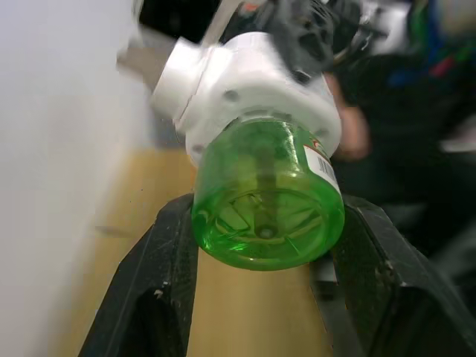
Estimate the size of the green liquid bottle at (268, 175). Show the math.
True span: about 4.6 cm
Opposite edges: (268, 119), (268, 270)
Span in pixels = 270 - 119 = 151 px
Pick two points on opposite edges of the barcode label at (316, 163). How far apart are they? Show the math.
True span: about 1.3 cm
Opposite edges: (304, 151), (337, 183)
Span in pixels = sqrt((337 - 304)^2 + (183 - 151)^2) = 46 px
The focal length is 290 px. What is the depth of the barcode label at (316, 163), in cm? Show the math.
Distance = focal length * true span / span in pixels = 290 * 1.3 / 46 = 8.2 cm
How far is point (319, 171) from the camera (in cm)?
7.5
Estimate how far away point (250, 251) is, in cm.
8.6
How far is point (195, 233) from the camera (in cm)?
8.1
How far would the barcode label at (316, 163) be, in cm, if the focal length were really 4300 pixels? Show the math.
Distance = focal length * true span / span in pixels = 4300 * 1.3 / 46 = 121.5 cm
